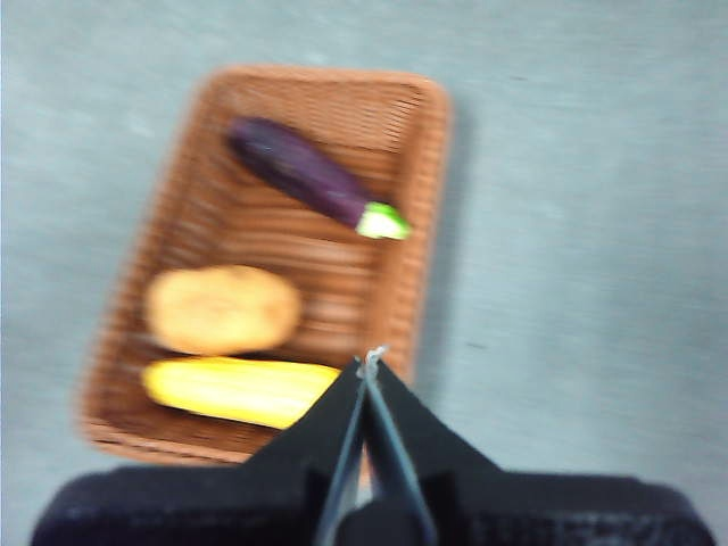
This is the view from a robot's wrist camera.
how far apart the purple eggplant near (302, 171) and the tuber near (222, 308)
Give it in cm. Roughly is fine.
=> About 12cm apart.
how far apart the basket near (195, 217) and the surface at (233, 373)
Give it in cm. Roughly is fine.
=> About 13cm apart.
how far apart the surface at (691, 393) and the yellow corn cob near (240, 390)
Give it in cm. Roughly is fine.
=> About 29cm apart.
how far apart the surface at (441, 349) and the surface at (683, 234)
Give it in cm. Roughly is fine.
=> About 20cm apart.
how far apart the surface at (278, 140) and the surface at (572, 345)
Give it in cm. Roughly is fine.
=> About 26cm apart.
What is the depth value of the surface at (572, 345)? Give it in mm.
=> Approximately 360mm.
